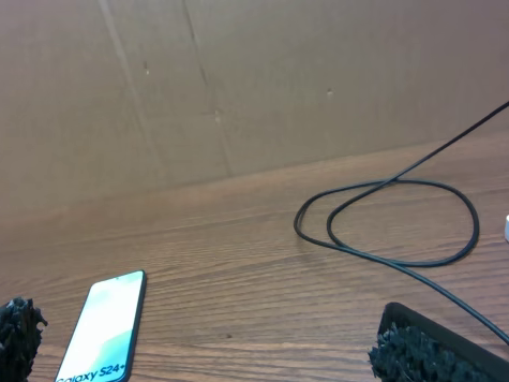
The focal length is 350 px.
What planar move lines the claw up with the phone, no forward motion? Don't use digits. Eleven centimetres left, twenty-two centimetres down.
After going 30 centimetres forward, am I still short of the phone? (Y/N) N.
